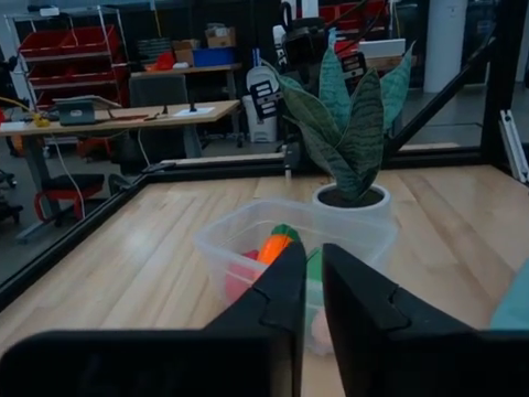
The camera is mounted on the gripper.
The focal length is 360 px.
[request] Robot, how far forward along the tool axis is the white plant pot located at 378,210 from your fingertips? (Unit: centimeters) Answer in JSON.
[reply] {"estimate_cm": 28.0}
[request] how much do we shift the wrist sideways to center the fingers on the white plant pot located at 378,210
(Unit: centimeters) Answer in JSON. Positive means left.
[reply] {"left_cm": -9.9}
